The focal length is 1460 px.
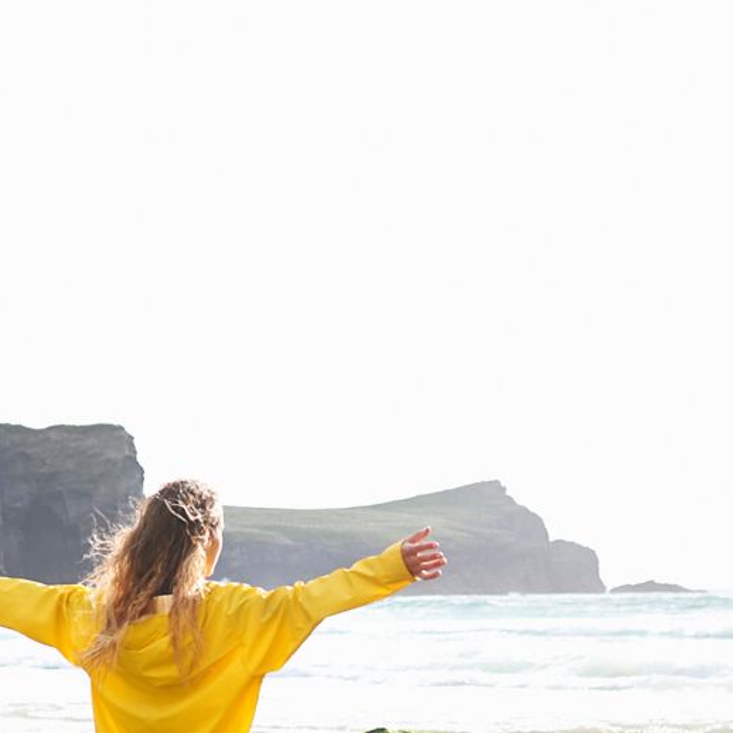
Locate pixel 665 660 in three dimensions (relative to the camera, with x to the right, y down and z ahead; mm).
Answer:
(9199, 9051, 43863)

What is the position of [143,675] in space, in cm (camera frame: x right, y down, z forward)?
(-63, 88, 415)

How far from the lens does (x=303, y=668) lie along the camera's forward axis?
45.5 metres

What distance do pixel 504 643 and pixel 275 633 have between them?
52.4m

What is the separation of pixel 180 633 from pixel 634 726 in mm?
23457

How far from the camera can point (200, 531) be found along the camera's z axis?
433 cm

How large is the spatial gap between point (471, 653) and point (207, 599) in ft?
156

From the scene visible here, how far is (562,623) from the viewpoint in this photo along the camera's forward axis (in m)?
69.5

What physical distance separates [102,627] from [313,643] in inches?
2310

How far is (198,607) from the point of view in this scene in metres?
4.14

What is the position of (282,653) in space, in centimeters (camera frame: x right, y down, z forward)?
(-24, 82, 415)

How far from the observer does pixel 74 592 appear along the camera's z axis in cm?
439

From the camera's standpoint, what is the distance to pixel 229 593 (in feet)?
13.6

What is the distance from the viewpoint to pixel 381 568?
3953 mm

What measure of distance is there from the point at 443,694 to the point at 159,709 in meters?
32.6

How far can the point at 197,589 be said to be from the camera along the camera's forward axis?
4.17 meters

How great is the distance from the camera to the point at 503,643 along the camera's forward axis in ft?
182

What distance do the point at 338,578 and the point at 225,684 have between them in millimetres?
473
